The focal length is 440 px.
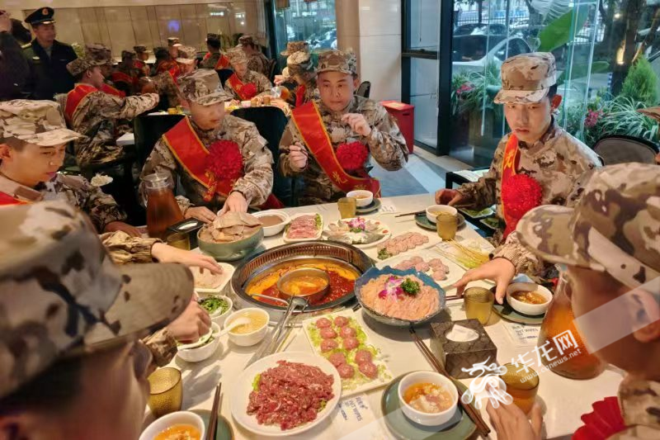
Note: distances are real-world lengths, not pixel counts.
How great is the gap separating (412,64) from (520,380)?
272 inches

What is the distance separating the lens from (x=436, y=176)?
6008 millimetres

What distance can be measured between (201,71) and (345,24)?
4711 millimetres

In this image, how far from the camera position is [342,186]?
3.14 metres

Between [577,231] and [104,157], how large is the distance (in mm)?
4441

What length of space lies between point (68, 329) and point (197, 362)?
0.93 meters

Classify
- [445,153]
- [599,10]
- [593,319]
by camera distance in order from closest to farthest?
[593,319]
[599,10]
[445,153]

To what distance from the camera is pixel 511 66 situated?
79.3 inches

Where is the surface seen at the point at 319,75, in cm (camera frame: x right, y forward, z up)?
(-7, 302, 100)

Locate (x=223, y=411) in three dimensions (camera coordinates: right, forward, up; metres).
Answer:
(-0.29, 1.19, -0.52)

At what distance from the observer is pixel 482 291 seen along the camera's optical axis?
57.4 inches

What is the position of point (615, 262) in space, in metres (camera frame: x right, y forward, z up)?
(0.43, 0.65, -0.06)

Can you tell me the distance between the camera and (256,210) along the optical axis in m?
2.89

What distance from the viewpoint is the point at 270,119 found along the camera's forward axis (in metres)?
3.52

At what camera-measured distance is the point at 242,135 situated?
294 cm

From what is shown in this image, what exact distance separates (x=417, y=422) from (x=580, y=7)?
431 centimetres

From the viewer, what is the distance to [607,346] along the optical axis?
727 mm

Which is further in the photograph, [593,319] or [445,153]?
[445,153]

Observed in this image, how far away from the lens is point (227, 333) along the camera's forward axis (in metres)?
1.48

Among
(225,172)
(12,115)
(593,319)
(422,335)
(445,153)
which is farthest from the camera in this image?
(445,153)

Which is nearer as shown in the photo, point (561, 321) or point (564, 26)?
point (561, 321)

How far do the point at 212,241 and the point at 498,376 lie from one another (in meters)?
1.32

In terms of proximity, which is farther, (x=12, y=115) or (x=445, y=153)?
(x=445, y=153)
